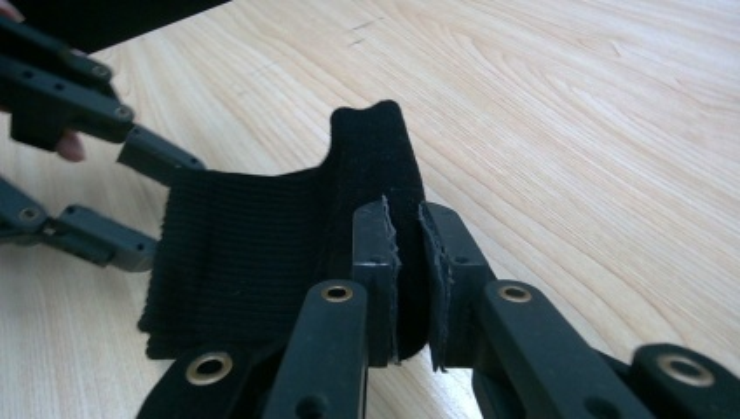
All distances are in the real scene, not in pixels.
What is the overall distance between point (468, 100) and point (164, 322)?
204 millimetres

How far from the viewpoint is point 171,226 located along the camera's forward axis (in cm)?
16.1

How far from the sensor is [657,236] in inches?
6.55

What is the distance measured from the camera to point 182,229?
16.1 cm

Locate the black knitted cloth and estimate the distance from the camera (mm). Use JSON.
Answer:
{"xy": [262, 254], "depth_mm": 164}

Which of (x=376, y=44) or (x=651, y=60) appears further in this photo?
(x=376, y=44)

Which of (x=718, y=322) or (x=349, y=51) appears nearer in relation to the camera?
(x=718, y=322)

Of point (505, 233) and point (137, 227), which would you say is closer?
point (505, 233)

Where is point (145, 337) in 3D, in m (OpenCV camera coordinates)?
(-0.097, 0.056, 0.164)

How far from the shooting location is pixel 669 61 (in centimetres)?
24.3

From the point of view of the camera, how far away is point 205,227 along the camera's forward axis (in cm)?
16.6

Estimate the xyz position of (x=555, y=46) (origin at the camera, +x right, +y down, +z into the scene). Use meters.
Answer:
(0.133, -0.116, 0.268)

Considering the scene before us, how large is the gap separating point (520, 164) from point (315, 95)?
144 millimetres

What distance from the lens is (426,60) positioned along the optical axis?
0.275 m

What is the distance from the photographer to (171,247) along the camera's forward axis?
153mm

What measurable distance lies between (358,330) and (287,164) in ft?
0.571

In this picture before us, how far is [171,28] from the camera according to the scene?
1.176 ft

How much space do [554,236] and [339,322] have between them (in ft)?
0.464
